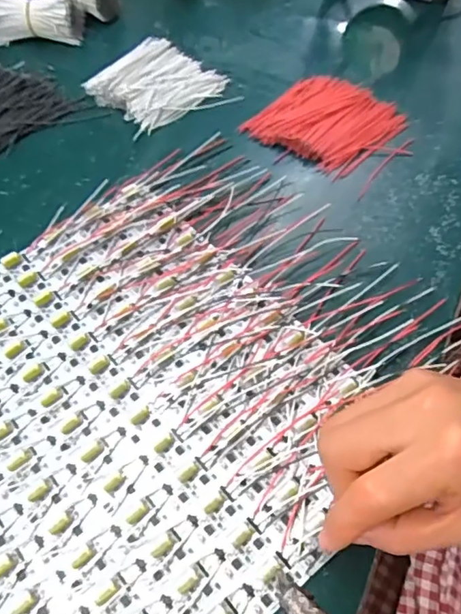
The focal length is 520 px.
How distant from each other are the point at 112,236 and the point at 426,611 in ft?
1.051

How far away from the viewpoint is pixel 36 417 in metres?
0.305

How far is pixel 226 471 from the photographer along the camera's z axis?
288 millimetres

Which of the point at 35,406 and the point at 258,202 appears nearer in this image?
the point at 35,406

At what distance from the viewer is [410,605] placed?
0.312 m

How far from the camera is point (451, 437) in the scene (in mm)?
202

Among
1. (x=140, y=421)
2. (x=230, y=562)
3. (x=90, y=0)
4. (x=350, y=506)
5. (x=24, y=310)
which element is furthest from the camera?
(x=90, y=0)

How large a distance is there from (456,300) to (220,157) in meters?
0.212

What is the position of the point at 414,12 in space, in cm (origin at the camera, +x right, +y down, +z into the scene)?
(18.2, -29.1, 56.1)

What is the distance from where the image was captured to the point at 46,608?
0.247m

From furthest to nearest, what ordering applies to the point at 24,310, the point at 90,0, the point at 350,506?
the point at 90,0, the point at 24,310, the point at 350,506

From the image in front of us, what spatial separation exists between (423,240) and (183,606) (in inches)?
11.34

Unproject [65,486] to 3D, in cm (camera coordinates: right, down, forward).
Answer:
(-9.2, 10.1, 28.2)

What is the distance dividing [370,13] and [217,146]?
0.262 meters

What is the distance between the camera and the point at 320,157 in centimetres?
43.1

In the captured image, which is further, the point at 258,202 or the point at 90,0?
the point at 90,0

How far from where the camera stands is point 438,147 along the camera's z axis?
0.438 meters

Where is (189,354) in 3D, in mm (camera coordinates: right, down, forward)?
(-26, 30, 330)

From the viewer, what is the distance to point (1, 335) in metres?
0.336

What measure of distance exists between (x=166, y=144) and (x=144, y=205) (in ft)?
0.236

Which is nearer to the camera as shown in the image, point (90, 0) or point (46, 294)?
point (46, 294)

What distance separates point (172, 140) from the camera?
0.447m

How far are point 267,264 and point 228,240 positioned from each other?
36 millimetres
